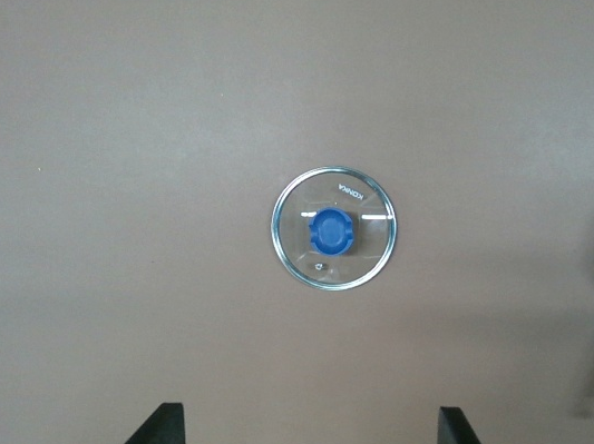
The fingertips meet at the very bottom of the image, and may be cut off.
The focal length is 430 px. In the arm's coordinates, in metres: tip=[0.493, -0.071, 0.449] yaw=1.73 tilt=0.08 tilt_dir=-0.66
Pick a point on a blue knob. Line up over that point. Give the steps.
Blue knob: at (331, 225)
Going straight down, the gripper lands at: (350, 267)
Error right in the image ~ -0.021 m
Error up in the image ~ 0.062 m
Image right, in the arm's axes = (cos(yaw), sin(yaw)) = (cos(1.73), sin(1.73)) = (-0.159, 0.987)
Image up, in the arm's axes = (-sin(yaw), cos(yaw)) = (-0.987, -0.159)
Move = error right * image right + error up * image up = -0.021 * (-0.159, 0.987) + 0.062 * (-0.987, -0.159) = (-0.058, -0.031) m
New position = tip + move = (0.493, -0.071) + (-0.058, -0.031) = (0.435, -0.102) m
Distance to move = sqrt((-0.058)**2 + (-0.031)**2) = 0.066 m
Lined up to begin with (within 0.02 m)? 0.066 >= 0.02, so no
